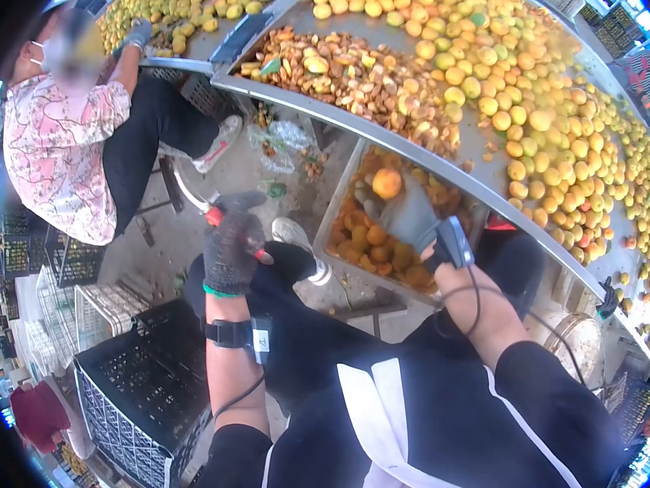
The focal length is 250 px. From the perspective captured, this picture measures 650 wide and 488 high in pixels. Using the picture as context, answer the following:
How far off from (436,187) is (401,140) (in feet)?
0.895

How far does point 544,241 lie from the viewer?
0.340 metres

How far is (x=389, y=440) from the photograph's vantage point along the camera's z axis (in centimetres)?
14.6

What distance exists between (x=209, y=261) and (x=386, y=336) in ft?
2.242

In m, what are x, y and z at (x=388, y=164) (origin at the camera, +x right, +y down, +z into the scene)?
(0.161, -0.206, 0.607)

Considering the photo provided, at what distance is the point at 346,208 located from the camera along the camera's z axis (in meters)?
0.604

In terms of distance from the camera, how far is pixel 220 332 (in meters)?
0.294

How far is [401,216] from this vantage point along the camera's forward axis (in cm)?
39.5

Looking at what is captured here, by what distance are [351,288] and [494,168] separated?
1.919ft

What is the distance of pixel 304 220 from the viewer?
854 mm

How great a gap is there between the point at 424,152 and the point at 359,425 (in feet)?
1.249

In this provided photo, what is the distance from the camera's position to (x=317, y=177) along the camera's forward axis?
0.845 metres

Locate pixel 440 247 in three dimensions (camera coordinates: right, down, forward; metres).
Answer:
(0.167, 0.006, 0.333)

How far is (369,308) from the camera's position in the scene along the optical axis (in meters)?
0.824

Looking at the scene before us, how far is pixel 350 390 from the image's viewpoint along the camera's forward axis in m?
0.220

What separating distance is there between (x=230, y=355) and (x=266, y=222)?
60.4cm

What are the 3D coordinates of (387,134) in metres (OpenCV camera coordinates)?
(0.098, -0.174, 0.362)
